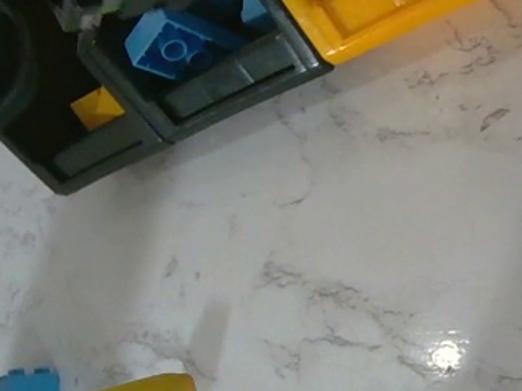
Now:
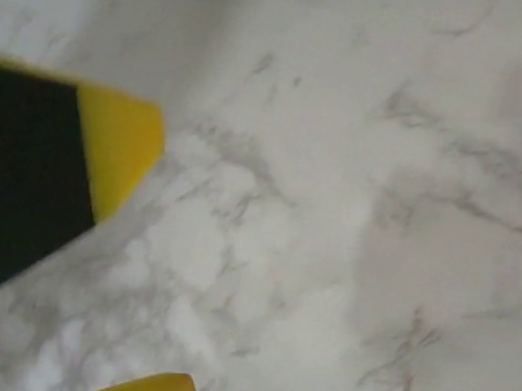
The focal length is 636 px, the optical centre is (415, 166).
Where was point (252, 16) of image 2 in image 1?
[155, 231]
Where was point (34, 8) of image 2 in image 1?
out of view
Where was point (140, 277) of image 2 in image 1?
out of view
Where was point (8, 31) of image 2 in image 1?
out of view
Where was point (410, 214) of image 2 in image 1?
[297, 360]
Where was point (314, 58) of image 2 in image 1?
[205, 252]
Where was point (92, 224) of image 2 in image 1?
out of view
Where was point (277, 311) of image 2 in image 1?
out of view
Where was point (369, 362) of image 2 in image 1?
out of view
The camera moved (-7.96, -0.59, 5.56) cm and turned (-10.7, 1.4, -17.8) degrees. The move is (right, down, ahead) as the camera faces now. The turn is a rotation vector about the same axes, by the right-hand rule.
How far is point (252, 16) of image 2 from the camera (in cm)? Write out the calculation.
Match in image 1: (155, 231)
Lens distortion: small
Without the rotation = (155, 231) rotated by (10.7, -1.4, 17.8) degrees = (145, 27)
Parallax in x = 145 − 252 = -107 px
Pixels from centre = 145 − 415 = -270 px
Depth = (focal length × move right − pixels from centre × move ahead) ÷ parallax = (636 × (-7.96) − (-270) × 5.56) ÷ (-107) = (-5062.56 − (-1501.2)) ÷ (-107) = -3561.36 ÷ (-107) = 33.3 cm
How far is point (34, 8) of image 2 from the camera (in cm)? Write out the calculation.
Match in image 1: out of view, so can't triangulate
Estimated depth ≈ 44.5 cm
